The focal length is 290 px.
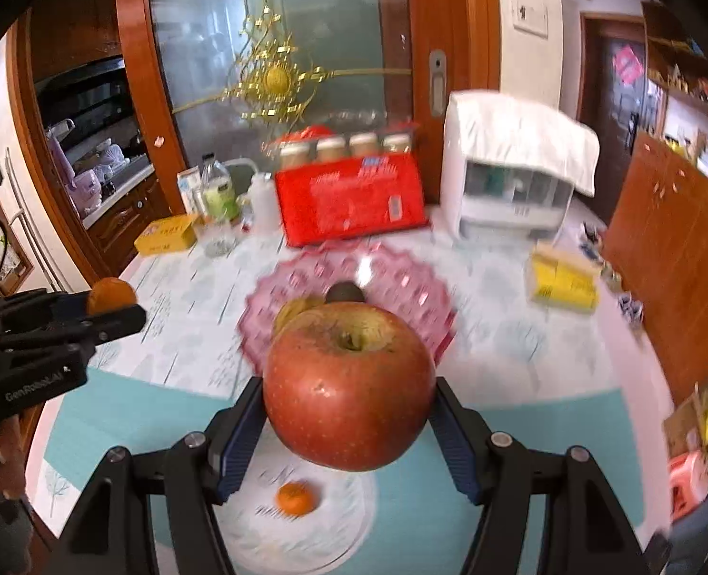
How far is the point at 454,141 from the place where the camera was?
0.43m

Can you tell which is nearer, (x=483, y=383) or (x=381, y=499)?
(x=381, y=499)

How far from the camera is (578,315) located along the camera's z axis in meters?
0.40

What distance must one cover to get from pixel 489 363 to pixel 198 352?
437mm

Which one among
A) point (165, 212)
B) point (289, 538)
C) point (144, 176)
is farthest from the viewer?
point (165, 212)

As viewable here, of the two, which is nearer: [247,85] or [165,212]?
[247,85]

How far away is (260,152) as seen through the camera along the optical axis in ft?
2.17

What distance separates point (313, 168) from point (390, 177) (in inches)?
5.81

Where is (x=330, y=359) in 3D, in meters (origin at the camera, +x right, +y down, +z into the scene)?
(-0.007, 0.022, 0.087)

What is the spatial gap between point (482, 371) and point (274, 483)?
301 mm

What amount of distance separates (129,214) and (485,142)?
1.73 m

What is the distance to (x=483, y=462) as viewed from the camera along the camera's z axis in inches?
2.52

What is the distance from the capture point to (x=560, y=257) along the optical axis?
0.40 metres

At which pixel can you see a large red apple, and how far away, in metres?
(349,393), 0.080 metres

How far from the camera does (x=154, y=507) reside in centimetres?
22.2

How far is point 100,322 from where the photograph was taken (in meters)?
0.12

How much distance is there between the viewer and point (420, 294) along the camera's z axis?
40.6 centimetres

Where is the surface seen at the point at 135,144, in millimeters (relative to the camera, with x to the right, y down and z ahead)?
(-1503, -1031, 1420)

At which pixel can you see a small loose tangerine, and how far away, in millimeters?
(294,497), 229 millimeters
